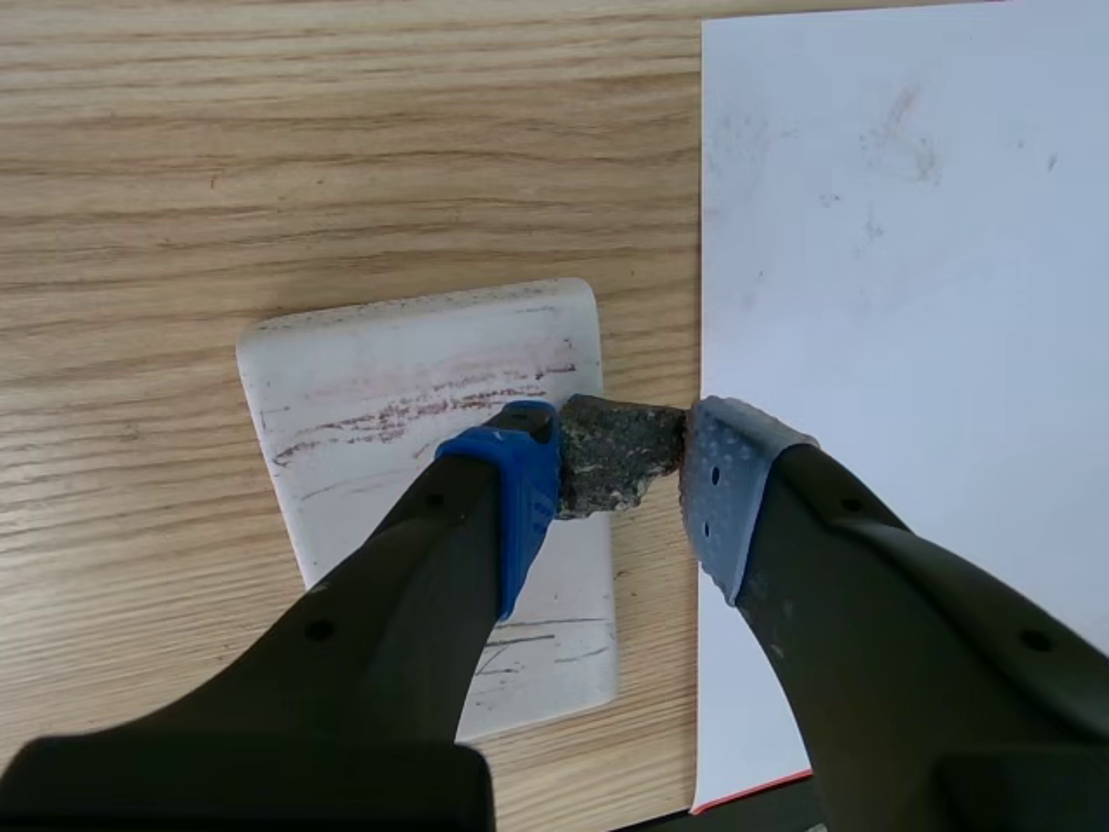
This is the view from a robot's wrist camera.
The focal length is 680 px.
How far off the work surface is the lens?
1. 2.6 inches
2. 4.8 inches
2. 4.8 inches
